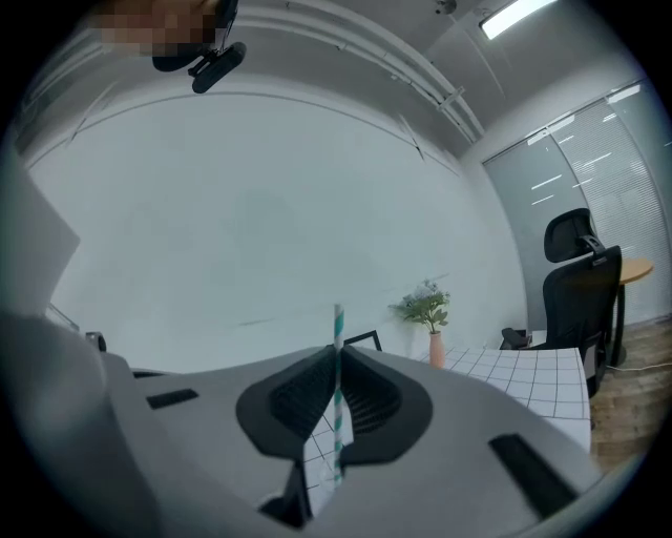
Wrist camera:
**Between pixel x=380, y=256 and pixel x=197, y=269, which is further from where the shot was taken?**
Pixel x=380, y=256

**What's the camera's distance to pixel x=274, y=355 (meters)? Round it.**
Around 0.39 m

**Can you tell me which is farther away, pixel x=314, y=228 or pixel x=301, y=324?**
Pixel x=314, y=228

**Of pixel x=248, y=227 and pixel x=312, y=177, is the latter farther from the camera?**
Yes

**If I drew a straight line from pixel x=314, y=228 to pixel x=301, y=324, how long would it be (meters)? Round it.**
Around 0.31 m

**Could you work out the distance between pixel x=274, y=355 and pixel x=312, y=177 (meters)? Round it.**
Around 0.63 m

